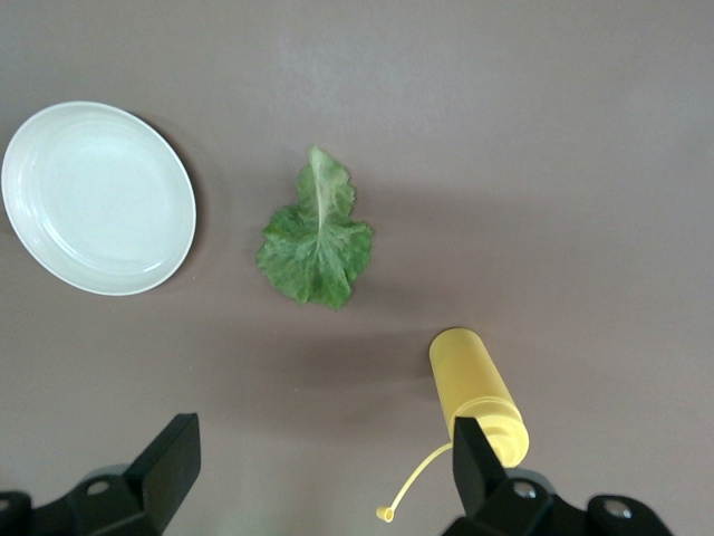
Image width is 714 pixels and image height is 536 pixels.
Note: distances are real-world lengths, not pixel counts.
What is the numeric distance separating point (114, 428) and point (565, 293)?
0.582m

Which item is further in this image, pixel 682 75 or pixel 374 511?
pixel 374 511

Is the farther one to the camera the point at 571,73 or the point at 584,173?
the point at 584,173

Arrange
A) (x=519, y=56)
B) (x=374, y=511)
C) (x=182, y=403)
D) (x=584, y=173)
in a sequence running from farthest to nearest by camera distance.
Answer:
1. (x=374, y=511)
2. (x=182, y=403)
3. (x=584, y=173)
4. (x=519, y=56)

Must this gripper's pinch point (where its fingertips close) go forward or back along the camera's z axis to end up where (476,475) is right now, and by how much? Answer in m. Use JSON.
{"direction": "back", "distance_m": 0.045}

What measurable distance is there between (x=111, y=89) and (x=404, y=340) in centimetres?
40.8

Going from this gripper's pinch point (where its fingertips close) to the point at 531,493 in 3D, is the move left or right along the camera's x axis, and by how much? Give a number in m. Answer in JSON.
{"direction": "right", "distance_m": 0.052}

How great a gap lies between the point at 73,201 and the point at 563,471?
0.675 m

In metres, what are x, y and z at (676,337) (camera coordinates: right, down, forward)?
(0.371, 0.079, 0.500)

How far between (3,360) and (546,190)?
0.666 meters

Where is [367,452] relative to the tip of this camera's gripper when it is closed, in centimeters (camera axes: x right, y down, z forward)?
(2.1, 17.7, 39.4)

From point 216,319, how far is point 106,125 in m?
0.233

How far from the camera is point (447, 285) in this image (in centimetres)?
48.6

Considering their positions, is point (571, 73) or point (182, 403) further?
point (182, 403)

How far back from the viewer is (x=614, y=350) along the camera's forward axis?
19.95 inches

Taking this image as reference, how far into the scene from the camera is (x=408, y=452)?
21.93 inches

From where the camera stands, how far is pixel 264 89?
1.402 ft

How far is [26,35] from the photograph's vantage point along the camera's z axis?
416mm

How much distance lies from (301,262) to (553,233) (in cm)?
27.4

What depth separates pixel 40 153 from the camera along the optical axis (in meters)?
0.436

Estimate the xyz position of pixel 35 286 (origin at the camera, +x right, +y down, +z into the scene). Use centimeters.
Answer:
(-37.6, 1.9, 49.5)

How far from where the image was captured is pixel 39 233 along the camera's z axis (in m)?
0.460

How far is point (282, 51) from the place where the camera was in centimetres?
41.6

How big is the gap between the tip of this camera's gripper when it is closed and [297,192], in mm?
329

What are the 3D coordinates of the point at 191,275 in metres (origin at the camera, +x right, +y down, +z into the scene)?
(-0.191, 0.006, 0.489)

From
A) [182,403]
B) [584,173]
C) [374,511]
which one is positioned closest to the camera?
[584,173]

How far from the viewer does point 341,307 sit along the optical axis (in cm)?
49.8
